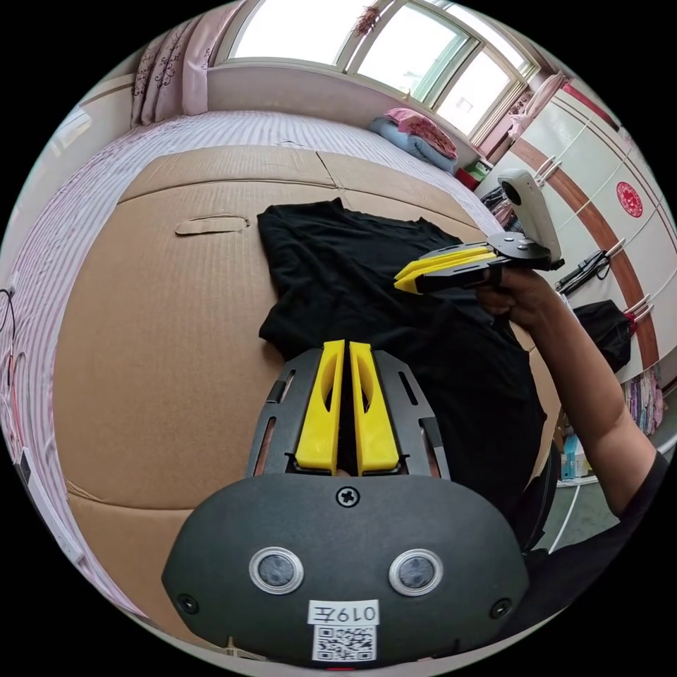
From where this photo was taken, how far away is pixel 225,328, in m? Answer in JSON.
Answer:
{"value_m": 0.215}
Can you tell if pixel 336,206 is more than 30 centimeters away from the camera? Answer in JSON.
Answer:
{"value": true}
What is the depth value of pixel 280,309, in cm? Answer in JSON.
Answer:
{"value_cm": 22.2}
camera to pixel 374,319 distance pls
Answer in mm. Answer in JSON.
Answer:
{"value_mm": 283}
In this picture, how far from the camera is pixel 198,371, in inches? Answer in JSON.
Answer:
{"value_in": 7.3}
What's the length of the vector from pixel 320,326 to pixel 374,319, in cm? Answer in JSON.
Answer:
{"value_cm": 8.2}
